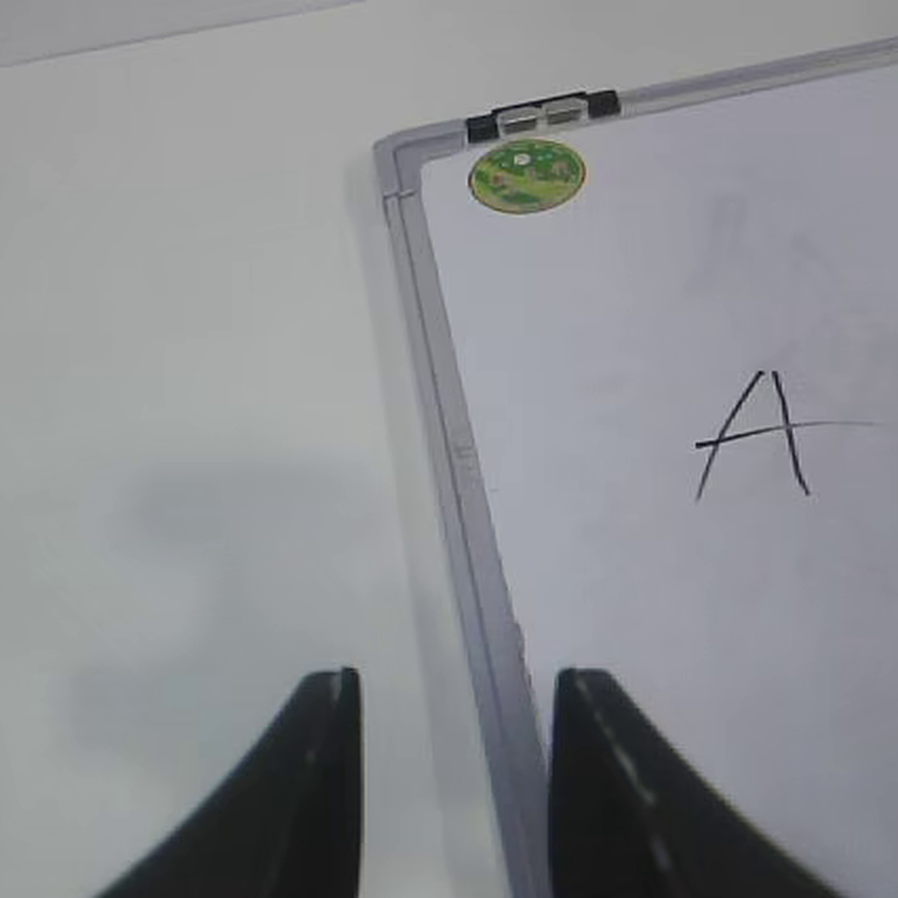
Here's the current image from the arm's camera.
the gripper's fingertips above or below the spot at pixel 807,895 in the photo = above
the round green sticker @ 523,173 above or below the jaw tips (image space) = above
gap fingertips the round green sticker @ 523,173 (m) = 0.42
